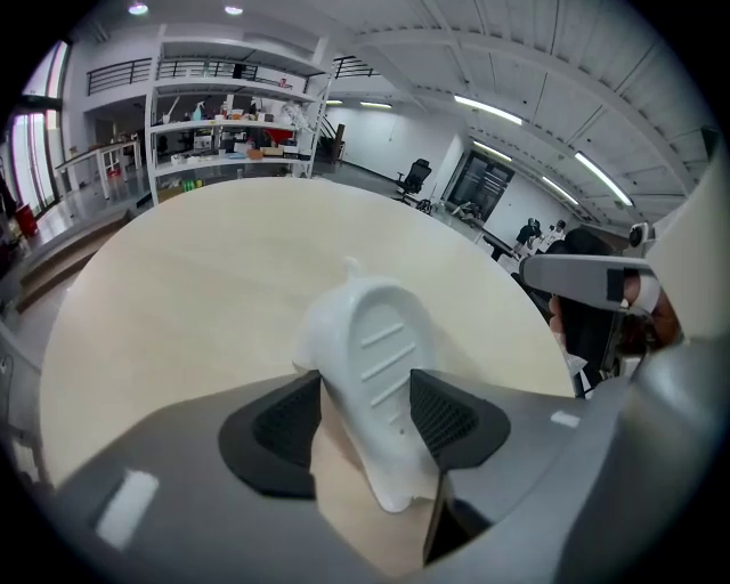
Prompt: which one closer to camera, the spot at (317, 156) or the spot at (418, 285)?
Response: The spot at (418, 285)

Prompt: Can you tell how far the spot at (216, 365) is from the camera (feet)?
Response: 0.4 feet

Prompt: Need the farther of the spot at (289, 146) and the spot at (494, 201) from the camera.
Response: The spot at (494, 201)

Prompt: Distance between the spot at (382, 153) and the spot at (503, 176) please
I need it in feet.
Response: 13.9 feet

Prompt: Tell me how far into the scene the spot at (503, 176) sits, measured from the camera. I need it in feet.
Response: 13.9 feet

